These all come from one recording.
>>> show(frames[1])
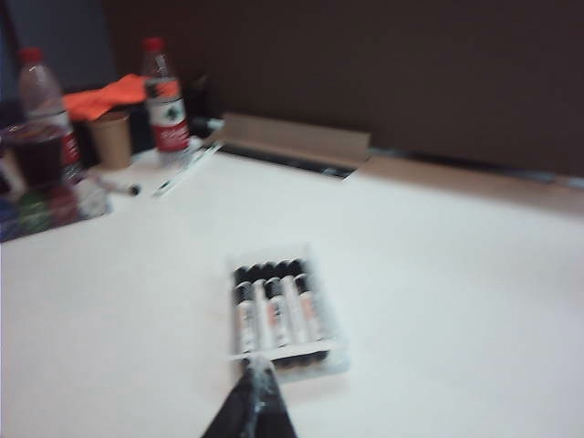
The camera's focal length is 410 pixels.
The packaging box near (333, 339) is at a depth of 38.8 cm.
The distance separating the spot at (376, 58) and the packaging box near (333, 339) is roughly 52.9 cm.
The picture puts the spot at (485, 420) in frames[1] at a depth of 31.8 cm.
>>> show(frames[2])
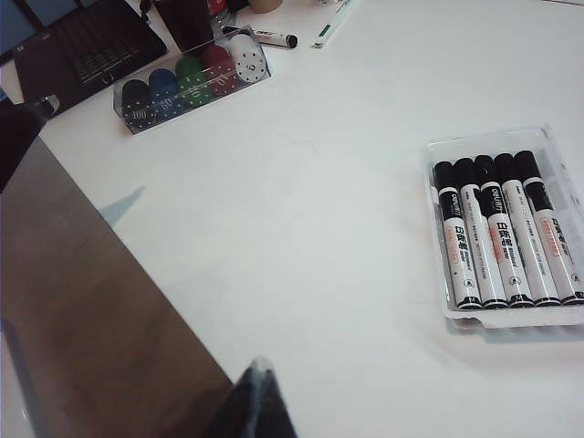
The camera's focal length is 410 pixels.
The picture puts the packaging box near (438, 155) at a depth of 36.7 cm.
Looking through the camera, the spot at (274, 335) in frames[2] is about 31.8 cm away.
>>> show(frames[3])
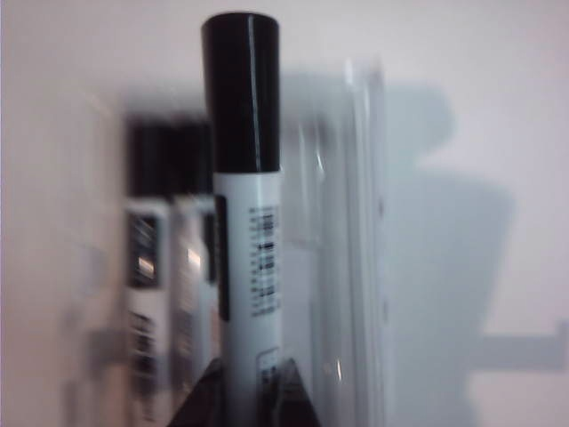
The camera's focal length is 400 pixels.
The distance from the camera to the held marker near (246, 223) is 7.7 cm.
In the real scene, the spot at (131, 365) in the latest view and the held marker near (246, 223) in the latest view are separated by 9.6 cm, point to point.
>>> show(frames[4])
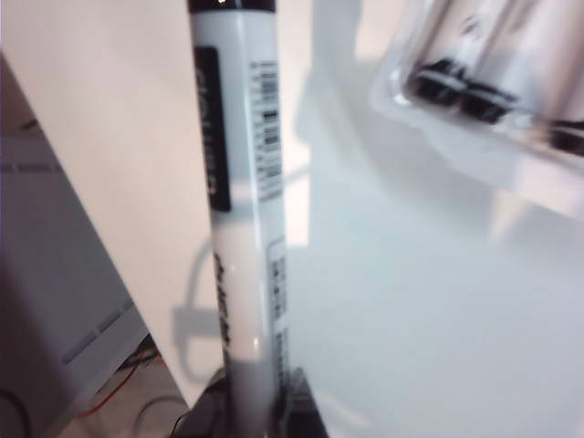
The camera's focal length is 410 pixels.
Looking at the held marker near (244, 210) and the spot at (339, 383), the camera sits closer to the held marker near (244, 210).
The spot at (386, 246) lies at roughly 16.0 cm from the camera.
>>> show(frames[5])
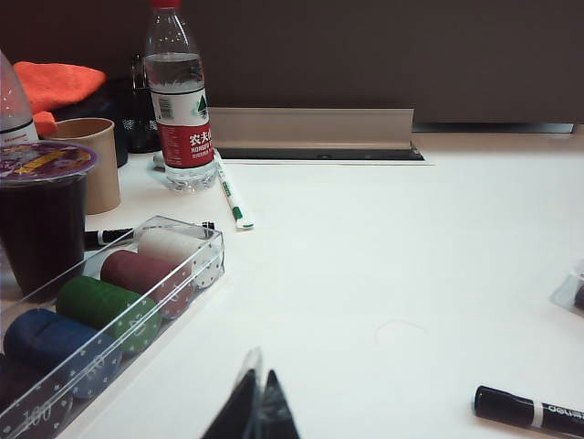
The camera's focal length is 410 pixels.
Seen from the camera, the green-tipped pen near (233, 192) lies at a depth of 51.4 cm.
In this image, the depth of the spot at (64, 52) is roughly 66.8 cm.
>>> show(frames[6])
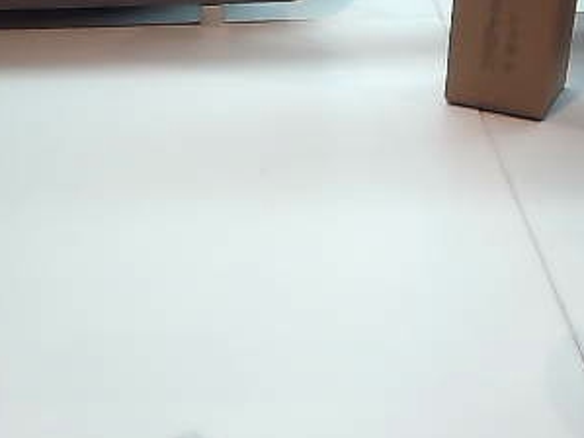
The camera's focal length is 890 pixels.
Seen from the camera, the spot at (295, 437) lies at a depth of 34.6 cm.
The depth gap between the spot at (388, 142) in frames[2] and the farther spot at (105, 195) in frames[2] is 7.2 cm.
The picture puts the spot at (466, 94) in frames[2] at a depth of 43.1 cm.
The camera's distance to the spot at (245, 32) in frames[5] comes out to 64.9 cm.
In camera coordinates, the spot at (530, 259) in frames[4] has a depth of 15.3 cm.
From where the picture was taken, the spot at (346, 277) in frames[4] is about 16.6 cm away.
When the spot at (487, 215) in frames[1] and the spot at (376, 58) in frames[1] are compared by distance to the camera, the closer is the spot at (487, 215) in frames[1].
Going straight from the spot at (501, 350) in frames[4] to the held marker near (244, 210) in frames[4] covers 14.0 cm.
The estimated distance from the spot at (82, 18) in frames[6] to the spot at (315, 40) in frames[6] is 22.5 cm.
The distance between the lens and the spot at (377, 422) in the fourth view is 17.8 cm.
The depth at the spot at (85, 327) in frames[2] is 135.7 cm.
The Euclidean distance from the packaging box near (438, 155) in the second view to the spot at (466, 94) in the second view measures 10.9 cm.
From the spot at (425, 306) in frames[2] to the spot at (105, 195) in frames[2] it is 37.9 cm.
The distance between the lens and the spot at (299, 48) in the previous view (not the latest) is 66.1 cm.
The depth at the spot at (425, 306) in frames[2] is 30.0 cm.
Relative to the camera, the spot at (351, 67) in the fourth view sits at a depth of 14.7 cm.
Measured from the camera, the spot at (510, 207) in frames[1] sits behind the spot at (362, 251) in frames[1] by 9.2 cm.
